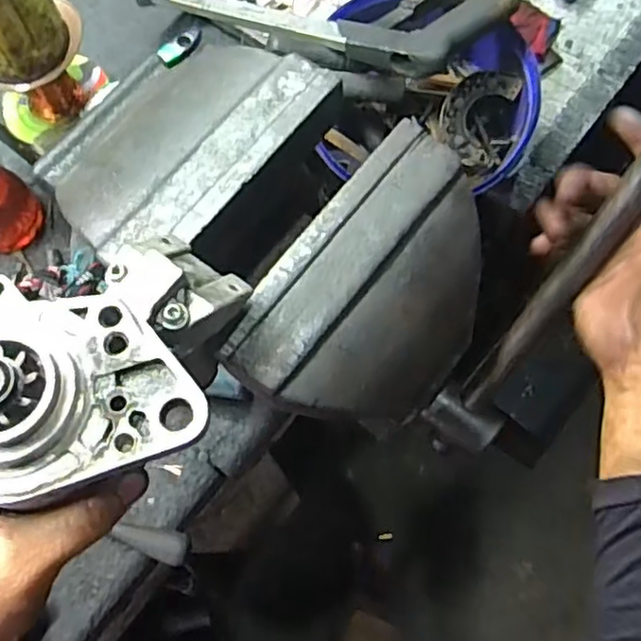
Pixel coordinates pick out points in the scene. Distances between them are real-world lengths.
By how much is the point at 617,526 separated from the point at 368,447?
1071 mm

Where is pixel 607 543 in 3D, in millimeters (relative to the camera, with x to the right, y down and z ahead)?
(169, 131, 407)

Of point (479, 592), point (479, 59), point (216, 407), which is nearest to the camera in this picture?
point (216, 407)

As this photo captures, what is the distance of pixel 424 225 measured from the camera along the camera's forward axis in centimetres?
41.5

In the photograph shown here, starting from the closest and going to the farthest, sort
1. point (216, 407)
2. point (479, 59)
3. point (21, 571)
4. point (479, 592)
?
point (21, 571) → point (216, 407) → point (479, 59) → point (479, 592)

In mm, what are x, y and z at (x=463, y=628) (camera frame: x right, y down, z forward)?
(289, 624, 1396)

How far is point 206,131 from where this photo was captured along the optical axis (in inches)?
17.23

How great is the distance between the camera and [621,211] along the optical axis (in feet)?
1.374

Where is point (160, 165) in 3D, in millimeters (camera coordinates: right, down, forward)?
(-108, -105, 435)

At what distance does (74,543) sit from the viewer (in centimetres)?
28.6

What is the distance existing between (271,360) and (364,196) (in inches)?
4.71

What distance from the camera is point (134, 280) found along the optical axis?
0.332m

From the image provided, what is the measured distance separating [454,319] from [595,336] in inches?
3.49

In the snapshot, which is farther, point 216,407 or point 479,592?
point 479,592

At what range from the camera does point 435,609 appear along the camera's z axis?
1414 mm

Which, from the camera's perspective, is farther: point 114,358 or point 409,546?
point 409,546

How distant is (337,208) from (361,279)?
0.158 ft

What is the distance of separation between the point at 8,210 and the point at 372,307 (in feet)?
1.515

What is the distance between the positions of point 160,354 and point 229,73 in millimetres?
264

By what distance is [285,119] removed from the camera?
431mm

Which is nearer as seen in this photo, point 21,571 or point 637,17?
point 21,571

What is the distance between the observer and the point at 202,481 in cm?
63.6

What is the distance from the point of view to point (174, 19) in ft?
2.714
